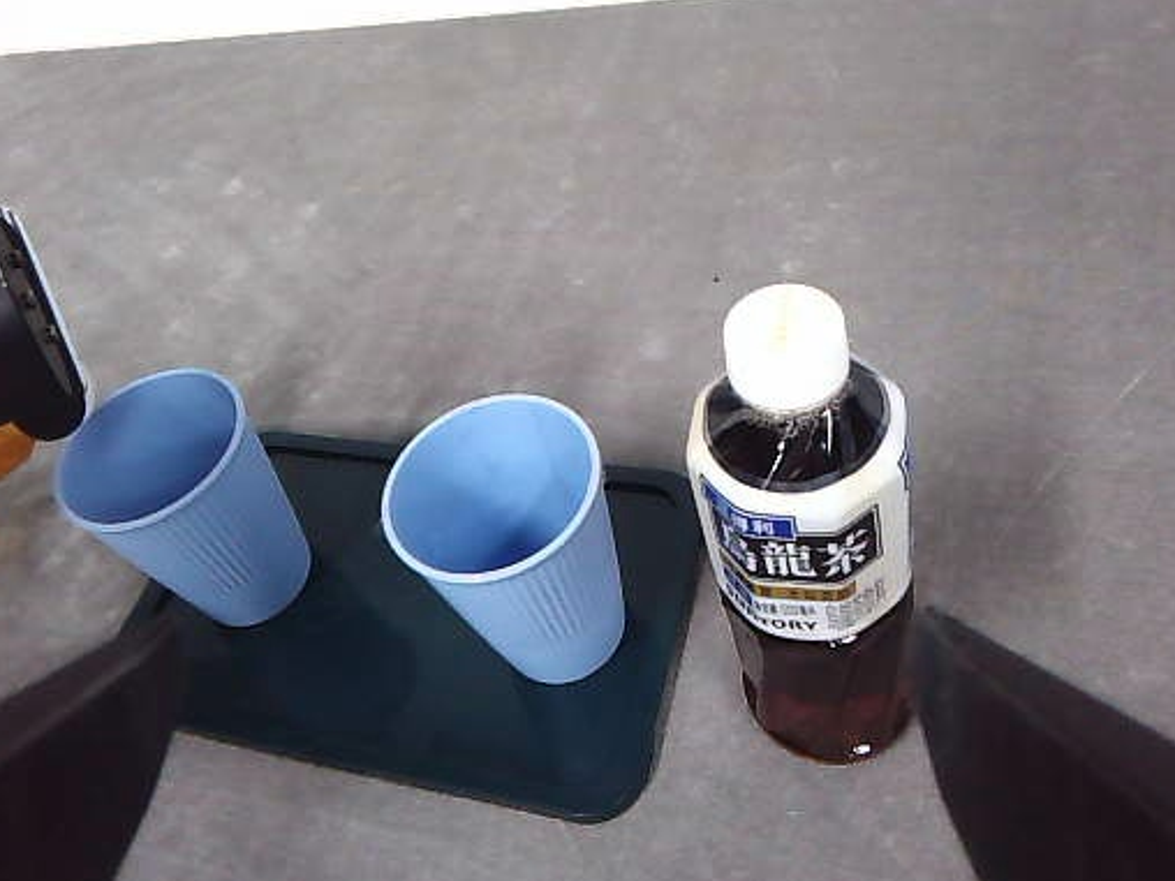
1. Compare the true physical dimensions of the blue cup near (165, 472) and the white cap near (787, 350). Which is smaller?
the white cap
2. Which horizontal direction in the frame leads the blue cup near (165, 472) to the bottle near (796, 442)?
right
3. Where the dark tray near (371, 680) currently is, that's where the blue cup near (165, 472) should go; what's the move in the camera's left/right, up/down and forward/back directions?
right: 3.8 in, down: 3.5 in, back: 0.8 in
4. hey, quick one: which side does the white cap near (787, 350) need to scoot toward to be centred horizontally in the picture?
left
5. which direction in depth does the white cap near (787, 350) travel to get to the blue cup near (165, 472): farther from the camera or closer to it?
farther
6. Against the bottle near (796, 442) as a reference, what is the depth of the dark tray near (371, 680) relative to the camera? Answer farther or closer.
farther
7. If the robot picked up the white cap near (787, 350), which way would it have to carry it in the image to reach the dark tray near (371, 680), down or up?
down
